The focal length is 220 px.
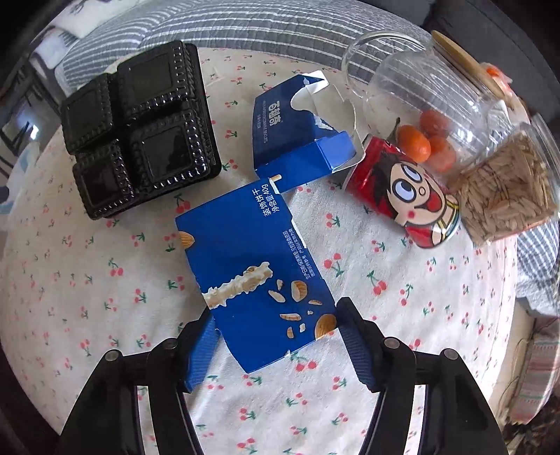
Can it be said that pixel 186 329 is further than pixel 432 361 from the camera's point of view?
Yes

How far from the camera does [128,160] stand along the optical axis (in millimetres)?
105

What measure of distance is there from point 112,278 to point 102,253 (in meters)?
0.024

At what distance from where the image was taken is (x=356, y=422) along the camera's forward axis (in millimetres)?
118

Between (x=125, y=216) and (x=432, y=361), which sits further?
(x=125, y=216)

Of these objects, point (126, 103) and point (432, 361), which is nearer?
point (432, 361)

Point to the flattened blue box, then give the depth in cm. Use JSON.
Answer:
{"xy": [255, 280], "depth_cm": 9.9}

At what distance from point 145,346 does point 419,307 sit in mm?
214

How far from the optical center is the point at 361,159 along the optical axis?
0.114 meters

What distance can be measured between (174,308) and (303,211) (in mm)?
113

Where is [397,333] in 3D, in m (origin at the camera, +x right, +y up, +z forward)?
(0.089, -0.066, 0.138)

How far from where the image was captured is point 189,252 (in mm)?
100

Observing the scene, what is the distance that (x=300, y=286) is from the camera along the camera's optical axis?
0.329ft

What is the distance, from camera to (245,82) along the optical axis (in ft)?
0.603

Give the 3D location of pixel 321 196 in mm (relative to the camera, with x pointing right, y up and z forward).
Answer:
(30, 37, 156)

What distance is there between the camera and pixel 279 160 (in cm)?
12.6

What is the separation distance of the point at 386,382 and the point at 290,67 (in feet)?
0.964

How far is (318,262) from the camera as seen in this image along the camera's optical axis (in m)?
0.144
